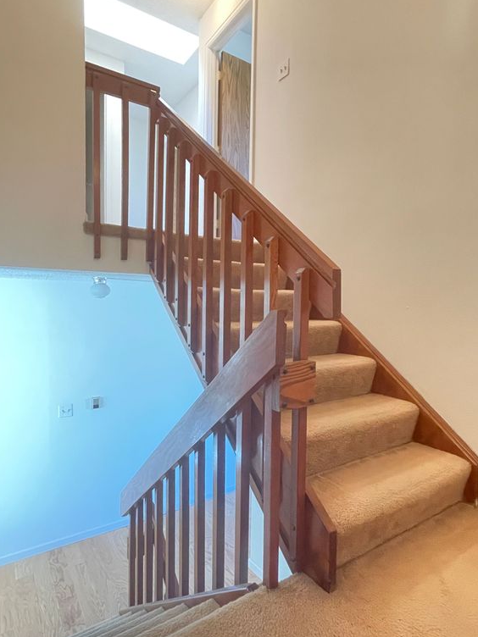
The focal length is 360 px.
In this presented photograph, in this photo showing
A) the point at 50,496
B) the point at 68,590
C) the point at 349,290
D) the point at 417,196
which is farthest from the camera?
the point at 50,496

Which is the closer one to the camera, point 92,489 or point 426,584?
point 426,584

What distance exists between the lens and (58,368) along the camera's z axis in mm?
3198

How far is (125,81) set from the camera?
2017 millimetres

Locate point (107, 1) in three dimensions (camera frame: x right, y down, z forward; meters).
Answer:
(-1.18, -2.85, 3.33)

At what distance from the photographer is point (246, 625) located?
0.92 metres

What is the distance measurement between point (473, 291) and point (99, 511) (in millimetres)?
3521

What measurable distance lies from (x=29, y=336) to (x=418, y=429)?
2965 mm

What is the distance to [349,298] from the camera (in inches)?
83.6

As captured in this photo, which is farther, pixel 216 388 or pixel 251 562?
pixel 251 562

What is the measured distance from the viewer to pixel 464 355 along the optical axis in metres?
1.60

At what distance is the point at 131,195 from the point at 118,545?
3.89m

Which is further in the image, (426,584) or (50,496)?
(50,496)

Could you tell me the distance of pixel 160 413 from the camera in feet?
12.1

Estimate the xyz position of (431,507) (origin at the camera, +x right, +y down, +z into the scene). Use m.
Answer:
(0.76, 0.75, 1.41)

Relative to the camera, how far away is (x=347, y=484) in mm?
1322

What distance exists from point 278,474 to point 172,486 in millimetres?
670

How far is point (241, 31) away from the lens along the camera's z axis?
3.45 meters

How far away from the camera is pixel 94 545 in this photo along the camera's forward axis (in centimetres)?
318

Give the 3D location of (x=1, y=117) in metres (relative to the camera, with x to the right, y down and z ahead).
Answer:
(-1.09, -0.92, 1.69)

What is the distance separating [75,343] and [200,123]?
238cm

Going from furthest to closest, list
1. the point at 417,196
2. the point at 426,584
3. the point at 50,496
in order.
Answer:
1. the point at 50,496
2. the point at 417,196
3. the point at 426,584

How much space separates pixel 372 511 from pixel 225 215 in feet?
3.90
